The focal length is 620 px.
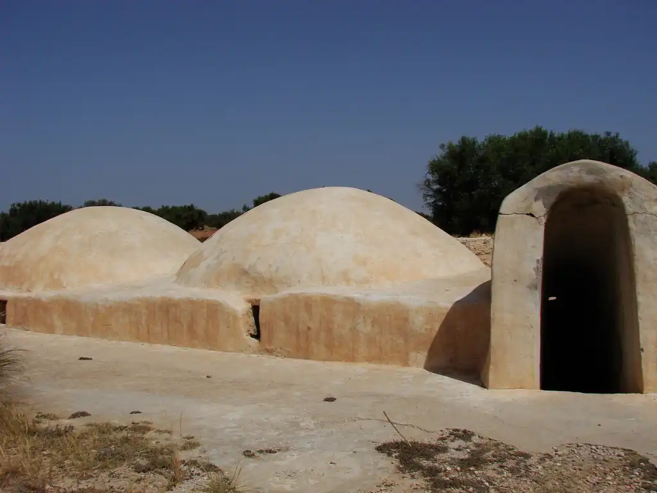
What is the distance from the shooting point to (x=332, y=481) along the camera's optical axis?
15.3 ft

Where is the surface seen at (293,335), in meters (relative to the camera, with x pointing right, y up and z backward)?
(-0.49, -1.25, -8.79)

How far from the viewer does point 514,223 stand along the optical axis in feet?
22.9

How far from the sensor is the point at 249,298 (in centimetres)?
938

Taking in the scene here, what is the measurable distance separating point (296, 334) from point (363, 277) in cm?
132

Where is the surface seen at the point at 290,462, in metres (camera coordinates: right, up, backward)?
(-0.30, -1.73, -5.00)

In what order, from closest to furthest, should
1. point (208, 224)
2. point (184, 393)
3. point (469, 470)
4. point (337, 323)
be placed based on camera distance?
point (469, 470)
point (184, 393)
point (337, 323)
point (208, 224)

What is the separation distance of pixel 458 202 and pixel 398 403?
57.6 ft

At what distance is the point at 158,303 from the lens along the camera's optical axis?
32.4 feet

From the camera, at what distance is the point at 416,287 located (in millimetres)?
9039

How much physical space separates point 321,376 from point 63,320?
552 cm

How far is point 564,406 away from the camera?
617 centimetres

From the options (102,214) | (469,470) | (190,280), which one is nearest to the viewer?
(469,470)

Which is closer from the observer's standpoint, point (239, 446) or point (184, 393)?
point (239, 446)

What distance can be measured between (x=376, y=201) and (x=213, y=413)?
223 inches

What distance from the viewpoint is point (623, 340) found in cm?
704

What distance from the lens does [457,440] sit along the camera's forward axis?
5387 mm

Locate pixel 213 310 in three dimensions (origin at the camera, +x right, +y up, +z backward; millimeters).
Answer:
(-1717, -957, -9352)

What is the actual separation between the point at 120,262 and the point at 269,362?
5209 mm

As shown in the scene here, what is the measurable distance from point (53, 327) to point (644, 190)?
953 cm

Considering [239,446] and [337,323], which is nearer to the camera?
[239,446]

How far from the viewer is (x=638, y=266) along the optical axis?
6.54 metres

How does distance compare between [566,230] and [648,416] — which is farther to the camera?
[566,230]
